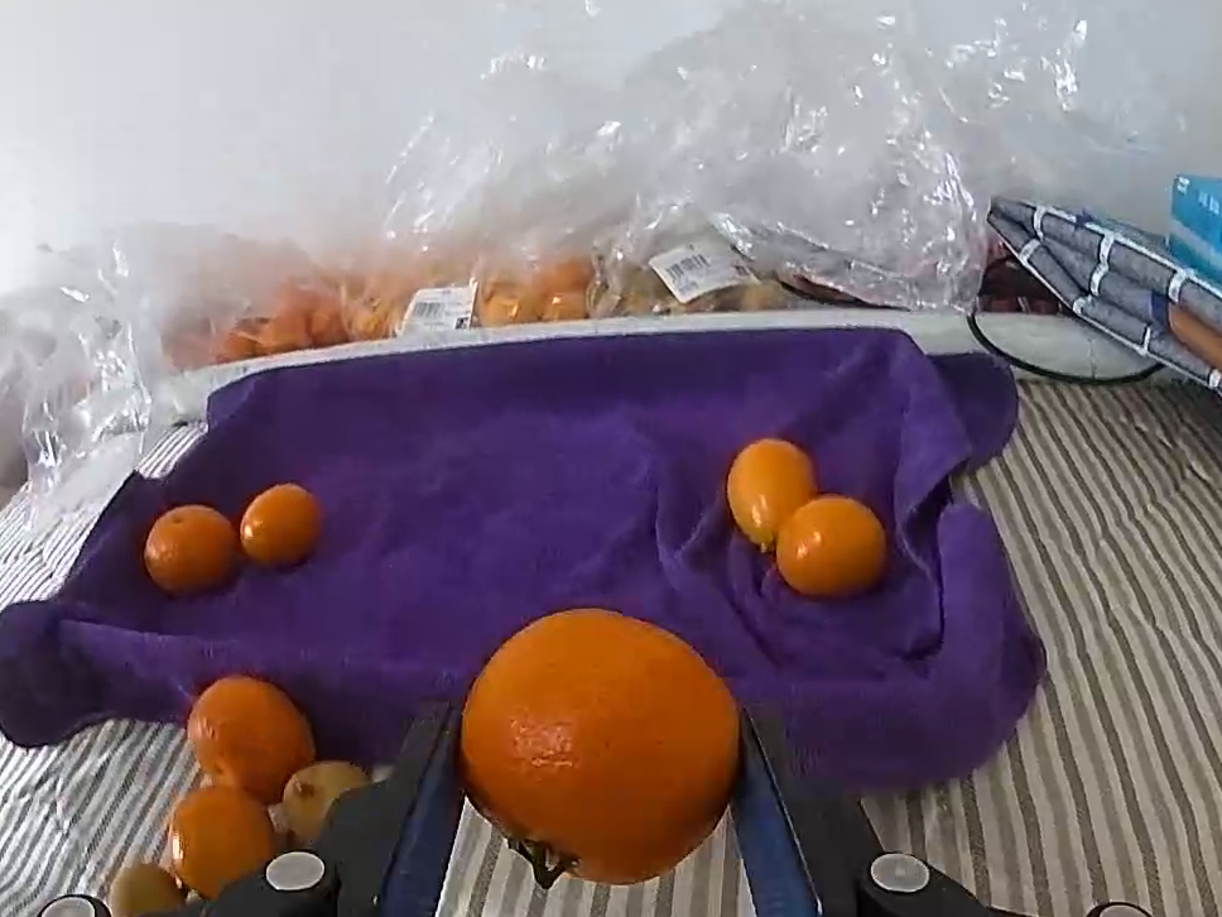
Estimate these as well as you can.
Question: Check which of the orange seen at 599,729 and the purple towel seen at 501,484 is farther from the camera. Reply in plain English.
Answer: The more distant is the purple towel.

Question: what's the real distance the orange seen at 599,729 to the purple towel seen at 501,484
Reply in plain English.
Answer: That's roughly 9 inches.

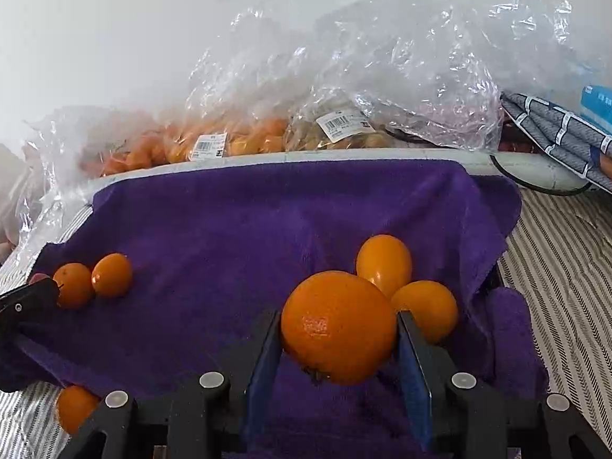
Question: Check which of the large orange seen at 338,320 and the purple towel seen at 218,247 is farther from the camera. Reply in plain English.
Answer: The more distant is the purple towel.

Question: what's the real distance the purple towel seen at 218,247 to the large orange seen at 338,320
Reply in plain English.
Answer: That's roughly 6 inches.

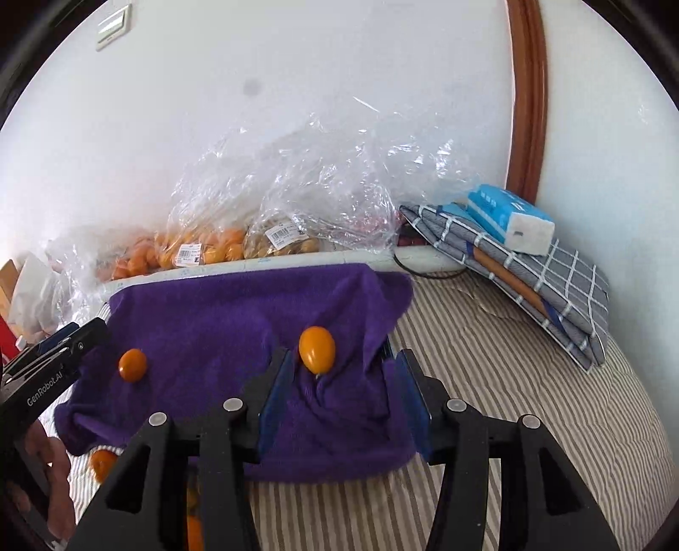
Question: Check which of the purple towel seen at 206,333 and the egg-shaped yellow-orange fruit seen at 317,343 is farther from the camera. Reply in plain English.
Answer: The more distant is the purple towel.

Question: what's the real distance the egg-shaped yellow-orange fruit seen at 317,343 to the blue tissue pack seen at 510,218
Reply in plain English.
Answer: That's roughly 11 inches.

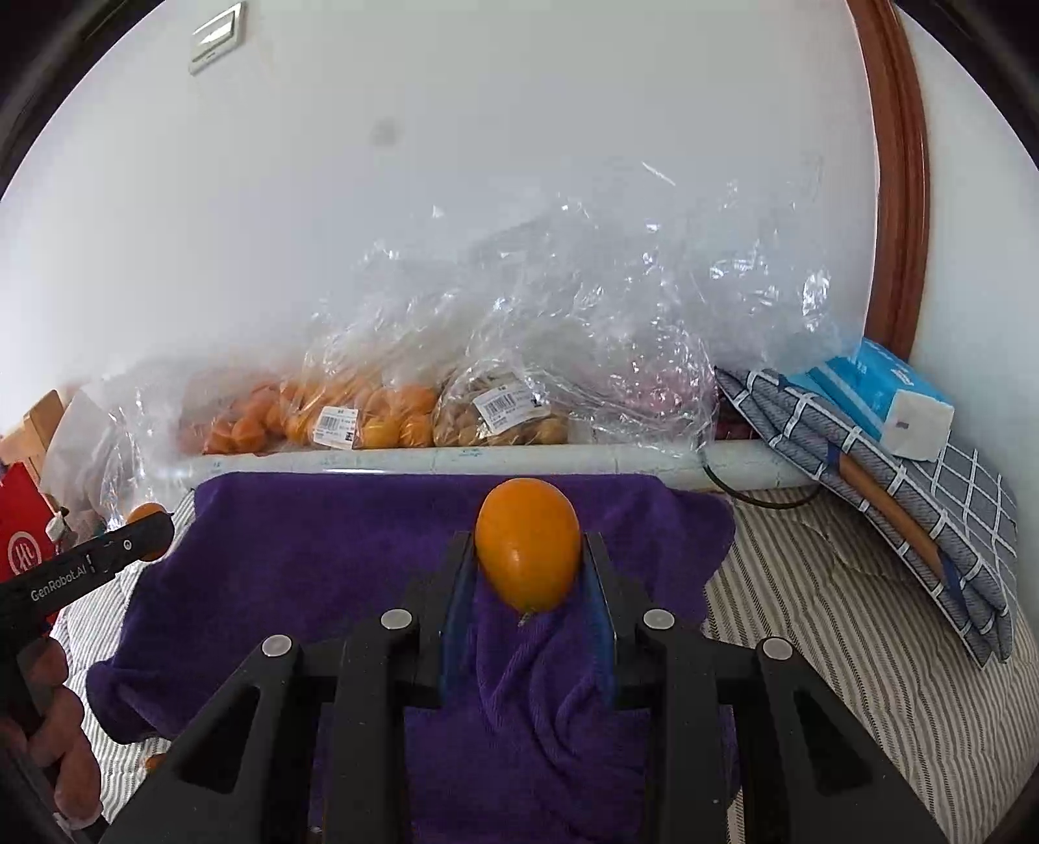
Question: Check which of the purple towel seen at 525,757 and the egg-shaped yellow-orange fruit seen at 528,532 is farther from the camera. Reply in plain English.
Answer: The more distant is the purple towel.

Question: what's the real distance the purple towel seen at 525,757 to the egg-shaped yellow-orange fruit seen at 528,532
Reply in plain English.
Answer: That's roughly 5 inches.

